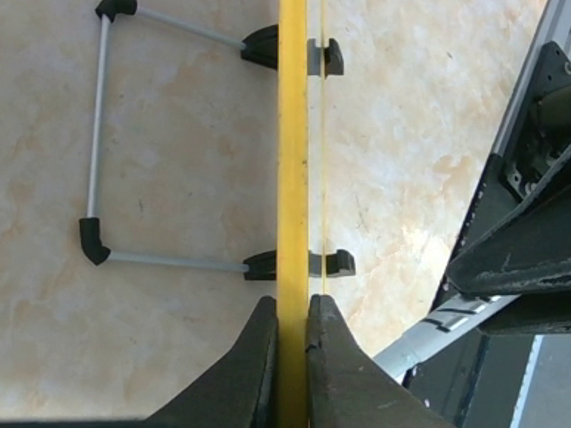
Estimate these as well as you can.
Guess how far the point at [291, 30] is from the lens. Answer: About 139mm
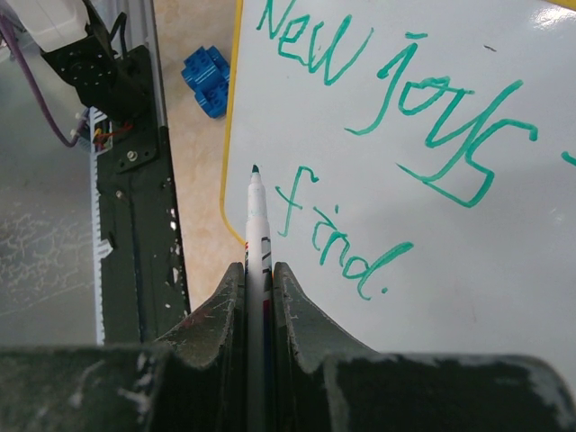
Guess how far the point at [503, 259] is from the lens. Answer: About 201mm
